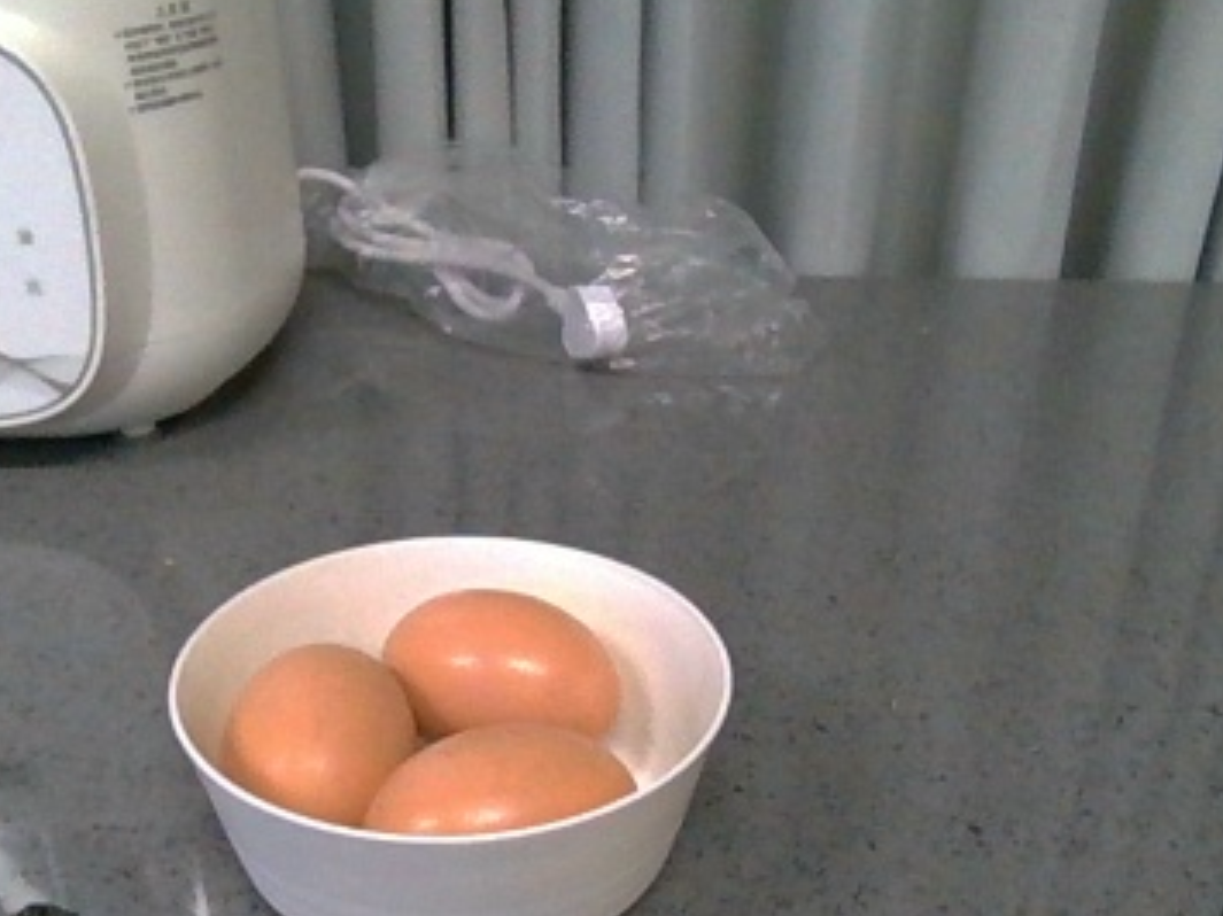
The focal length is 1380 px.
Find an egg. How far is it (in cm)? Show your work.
Location: (480, 656)
Endpoints: (387, 662), (614, 662)
Apparent span = 614 - 387 = 227 px
Physical span: about 5.2 cm
Depth = focal length * physical span / apparent span = 1380 * 5.2 / 227 = 31.6 cm
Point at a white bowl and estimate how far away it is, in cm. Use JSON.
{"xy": [501, 897], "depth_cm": 25.6}
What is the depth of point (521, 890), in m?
0.256
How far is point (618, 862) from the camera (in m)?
0.264
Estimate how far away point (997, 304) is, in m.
0.664
